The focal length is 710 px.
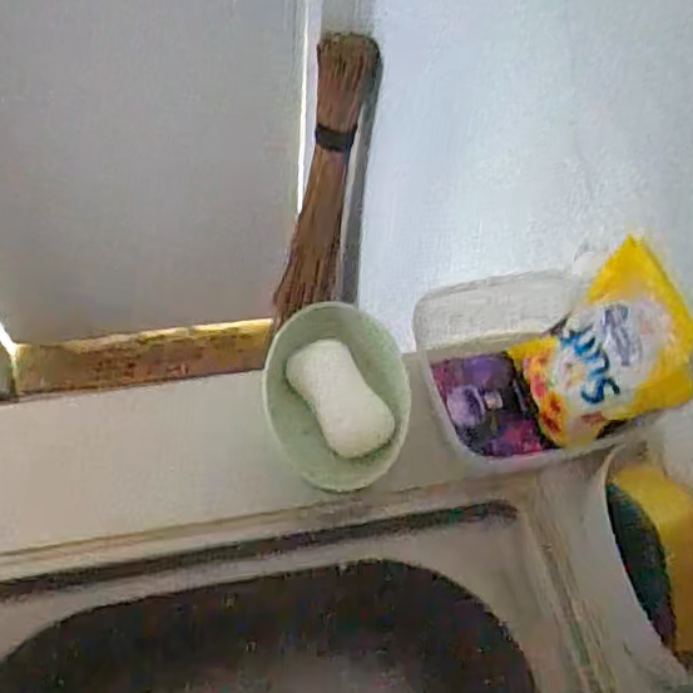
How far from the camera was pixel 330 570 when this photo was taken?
43.6cm

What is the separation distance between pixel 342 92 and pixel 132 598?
314 mm

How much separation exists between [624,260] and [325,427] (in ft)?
0.665

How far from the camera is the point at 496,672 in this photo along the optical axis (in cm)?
42.6

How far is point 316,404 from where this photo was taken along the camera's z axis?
0.445 metres

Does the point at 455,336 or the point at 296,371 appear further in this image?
the point at 455,336

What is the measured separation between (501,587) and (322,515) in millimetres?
117

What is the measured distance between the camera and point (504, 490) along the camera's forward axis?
1.490 ft

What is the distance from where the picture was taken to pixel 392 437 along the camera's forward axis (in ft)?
1.413

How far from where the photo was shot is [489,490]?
1.493ft

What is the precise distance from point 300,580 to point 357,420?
0.104 metres

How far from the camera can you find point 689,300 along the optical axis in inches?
15.17

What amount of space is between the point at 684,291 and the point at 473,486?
0.171 metres

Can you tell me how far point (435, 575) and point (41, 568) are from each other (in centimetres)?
23.5

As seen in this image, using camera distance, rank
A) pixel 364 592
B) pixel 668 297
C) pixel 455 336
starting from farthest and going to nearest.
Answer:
1. pixel 455 336
2. pixel 364 592
3. pixel 668 297

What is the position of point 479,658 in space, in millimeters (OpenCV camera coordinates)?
(80, 188, 429)

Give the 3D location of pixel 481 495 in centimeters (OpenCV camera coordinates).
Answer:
(8.6, 9.5, 45.5)

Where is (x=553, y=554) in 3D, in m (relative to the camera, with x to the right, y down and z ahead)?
(0.126, 0.127, 0.436)

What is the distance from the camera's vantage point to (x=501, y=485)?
1.493 ft

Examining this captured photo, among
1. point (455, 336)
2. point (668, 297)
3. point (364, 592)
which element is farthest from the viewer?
point (455, 336)

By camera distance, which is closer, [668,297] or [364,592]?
[668,297]

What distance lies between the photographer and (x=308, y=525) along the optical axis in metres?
0.436
